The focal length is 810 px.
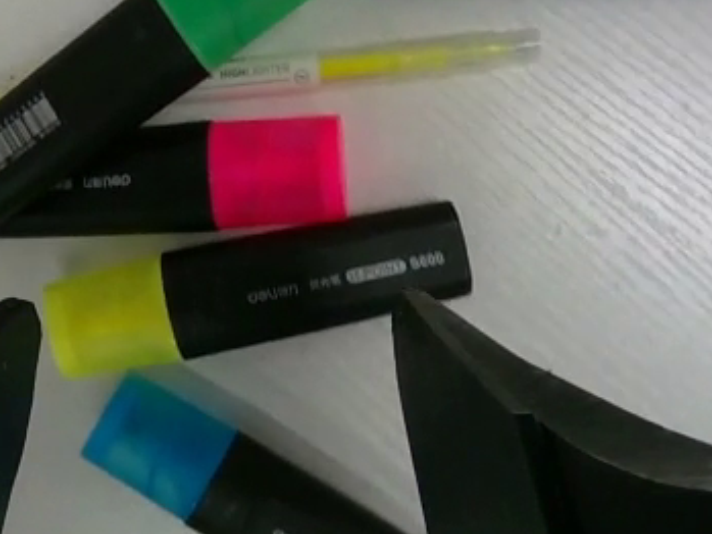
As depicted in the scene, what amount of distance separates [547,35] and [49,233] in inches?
5.27

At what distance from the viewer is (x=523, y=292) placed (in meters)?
0.21

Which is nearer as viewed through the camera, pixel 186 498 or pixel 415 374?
pixel 415 374

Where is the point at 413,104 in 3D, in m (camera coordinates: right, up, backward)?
(0.014, 0.041, -0.203)

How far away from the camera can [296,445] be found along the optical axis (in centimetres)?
21.3

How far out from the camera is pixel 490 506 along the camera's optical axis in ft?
0.32

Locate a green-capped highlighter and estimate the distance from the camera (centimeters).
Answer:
(119, 70), 17.9 centimeters

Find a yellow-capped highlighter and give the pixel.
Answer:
(258,294)

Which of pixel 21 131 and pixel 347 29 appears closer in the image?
pixel 21 131

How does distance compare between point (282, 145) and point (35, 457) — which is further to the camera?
point (35, 457)

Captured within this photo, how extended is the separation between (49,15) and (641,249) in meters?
0.16

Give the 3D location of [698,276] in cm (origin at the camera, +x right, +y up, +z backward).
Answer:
(8.2, -0.2, -20.7)

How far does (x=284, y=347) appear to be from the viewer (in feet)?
0.69

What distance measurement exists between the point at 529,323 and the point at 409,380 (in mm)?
75

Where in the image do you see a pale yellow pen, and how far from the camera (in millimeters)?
(404, 62), 198 millimeters

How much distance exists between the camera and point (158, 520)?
216 millimetres

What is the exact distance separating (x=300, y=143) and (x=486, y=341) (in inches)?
3.40

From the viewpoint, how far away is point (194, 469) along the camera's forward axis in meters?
0.20

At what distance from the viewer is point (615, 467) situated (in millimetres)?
75

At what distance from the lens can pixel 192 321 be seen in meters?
0.19

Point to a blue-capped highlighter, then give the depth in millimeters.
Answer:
[258, 508], 199 millimeters
